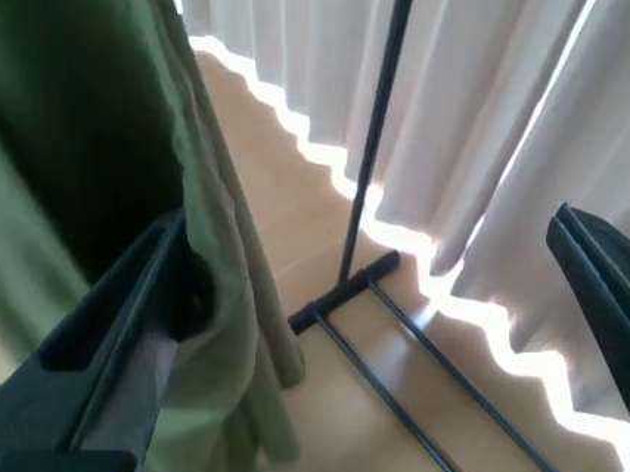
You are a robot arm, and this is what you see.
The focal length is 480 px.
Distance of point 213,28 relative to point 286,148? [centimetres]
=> 41
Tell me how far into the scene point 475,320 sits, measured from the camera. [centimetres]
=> 106
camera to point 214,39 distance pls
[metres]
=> 1.42
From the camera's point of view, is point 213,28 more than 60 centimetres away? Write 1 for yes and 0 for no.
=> 1
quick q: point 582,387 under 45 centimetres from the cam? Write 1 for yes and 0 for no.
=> 0
